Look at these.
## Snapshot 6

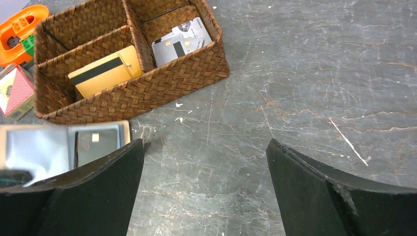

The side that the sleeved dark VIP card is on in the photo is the left.
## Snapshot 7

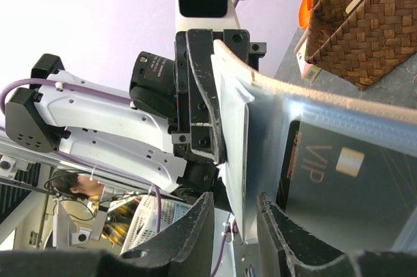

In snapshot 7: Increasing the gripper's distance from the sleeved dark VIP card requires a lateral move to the left.
